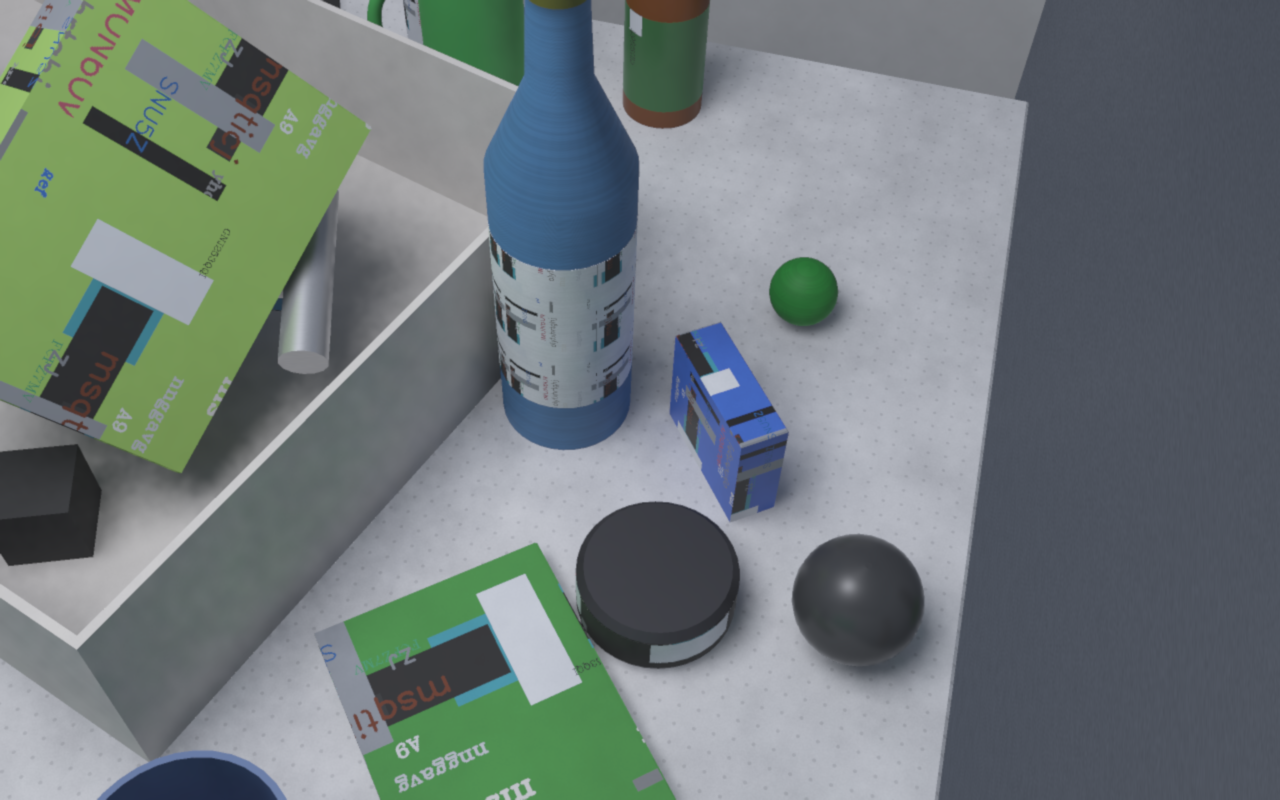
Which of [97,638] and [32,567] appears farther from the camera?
[32,567]

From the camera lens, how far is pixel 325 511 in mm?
676

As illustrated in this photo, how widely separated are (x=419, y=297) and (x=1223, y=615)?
46.88 inches

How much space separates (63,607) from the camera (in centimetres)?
68.5

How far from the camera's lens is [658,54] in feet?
2.915

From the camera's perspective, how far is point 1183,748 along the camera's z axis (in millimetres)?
1410

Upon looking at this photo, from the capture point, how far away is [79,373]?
64.6 cm

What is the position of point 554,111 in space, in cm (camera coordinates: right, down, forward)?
(-3.9, -13.0, 59.1)

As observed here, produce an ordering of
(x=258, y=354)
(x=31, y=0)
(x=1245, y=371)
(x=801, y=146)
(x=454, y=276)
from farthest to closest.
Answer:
1. (x=1245, y=371)
2. (x=31, y=0)
3. (x=801, y=146)
4. (x=258, y=354)
5. (x=454, y=276)

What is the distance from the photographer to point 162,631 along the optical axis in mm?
593

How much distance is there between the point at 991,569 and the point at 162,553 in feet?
3.802

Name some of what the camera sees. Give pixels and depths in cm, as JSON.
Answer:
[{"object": "box", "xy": [727, 421], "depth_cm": 68.7}, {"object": "ball", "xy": [858, 600], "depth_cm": 63.5}]

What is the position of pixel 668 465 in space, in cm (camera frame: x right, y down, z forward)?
(1.6, 3.8, 75.7)

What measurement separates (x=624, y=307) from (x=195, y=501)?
0.263 m

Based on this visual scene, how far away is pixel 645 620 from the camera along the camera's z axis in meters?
0.655

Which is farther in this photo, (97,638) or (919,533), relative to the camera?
(919,533)

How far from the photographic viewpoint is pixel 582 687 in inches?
25.72

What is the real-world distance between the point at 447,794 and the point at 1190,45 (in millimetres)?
2013
